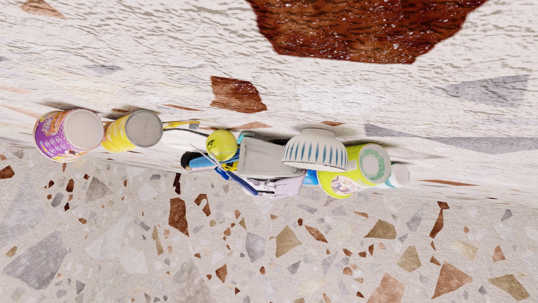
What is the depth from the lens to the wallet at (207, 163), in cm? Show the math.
Edge pixels: (188, 165), (238, 154)
Real size parallel to the image plane ≈ 12.9 cm
Size in the image = √((238 − 188)² + (165 − 154)²) = 51 px
Focal length ≈ 390 px
Distance = focal length × real size / size in the image = 390 × 12.9 / 51 = 98.6 cm
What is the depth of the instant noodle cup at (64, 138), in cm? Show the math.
Edge pixels: (33, 135), (104, 135)
Real size parallel to the image plane ≈ 14.2 cm
Size in the image = 104 − 33 = 71 px
Distance = focal length × real size / size in the image = 390 × 14.2 / 71 = 78.0 cm
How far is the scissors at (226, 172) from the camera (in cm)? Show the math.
Edge pixels: (196, 147), (254, 195)
Real size parallel to the image plane ≈ 15.3 cm
Size in the image = √((254 − 196)² + (195 − 147)²) = 75 px
Distance = focal length × real size / size in the image = 390 × 15.3 / 75 = 79.6 cm
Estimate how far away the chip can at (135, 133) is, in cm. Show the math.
Edge pixels: (101, 142), (163, 131)
Real size parallel to the image plane ≈ 12.5 cm
Size in the image = √((163 − 101)² + (142 − 131)²) = 63 px
Distance = focal length × real size / size in the image = 390 × 12.5 / 63 = 77.4 cm
